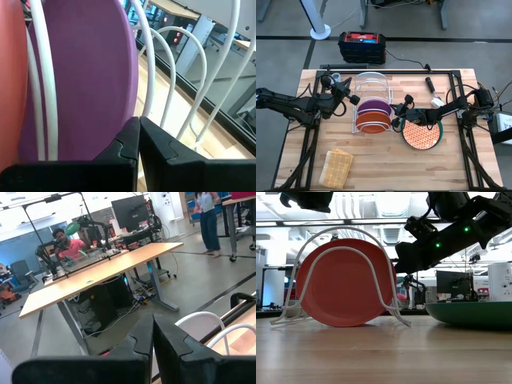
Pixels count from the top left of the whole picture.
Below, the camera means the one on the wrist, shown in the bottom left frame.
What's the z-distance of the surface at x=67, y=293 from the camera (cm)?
Approximately 161.9 cm.
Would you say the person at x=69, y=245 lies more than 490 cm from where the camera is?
No.
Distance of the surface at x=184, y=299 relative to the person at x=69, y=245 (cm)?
Approximately 181.0 cm.
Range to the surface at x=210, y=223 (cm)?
Approximately 304.0 cm.
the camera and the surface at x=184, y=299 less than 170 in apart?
Yes.
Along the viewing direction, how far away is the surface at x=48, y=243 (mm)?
Approximately 2496 mm.
